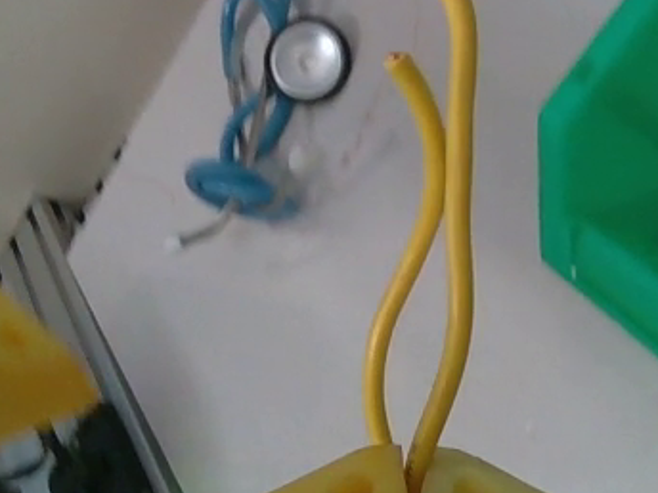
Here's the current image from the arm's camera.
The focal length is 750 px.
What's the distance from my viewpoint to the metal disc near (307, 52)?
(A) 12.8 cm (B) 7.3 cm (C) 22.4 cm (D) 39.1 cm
D
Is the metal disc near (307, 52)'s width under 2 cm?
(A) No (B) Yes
A
